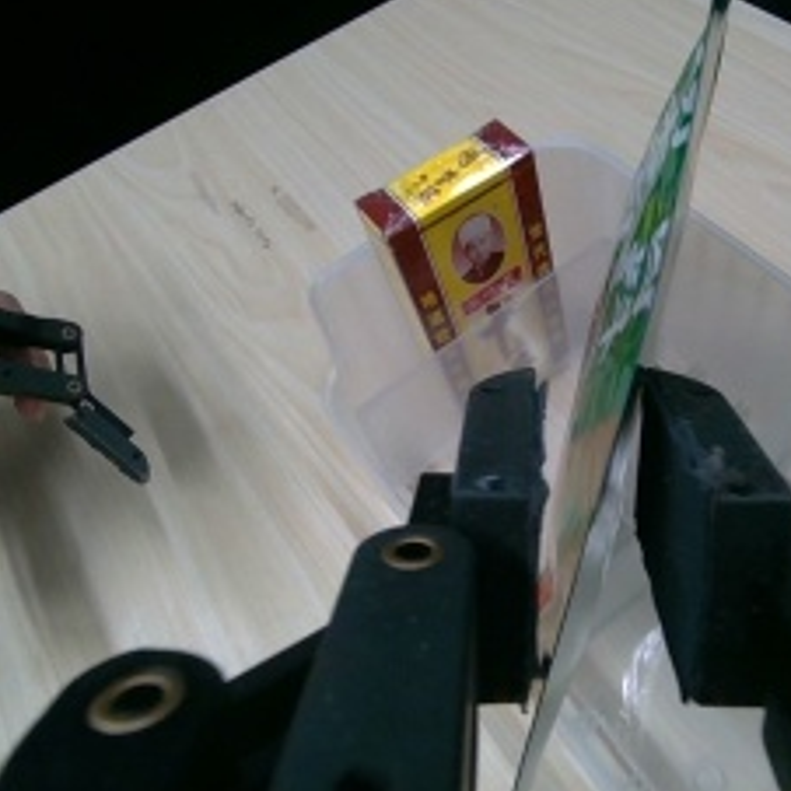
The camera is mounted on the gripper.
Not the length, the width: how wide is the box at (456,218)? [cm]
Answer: 6
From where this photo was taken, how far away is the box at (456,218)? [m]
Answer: 0.25
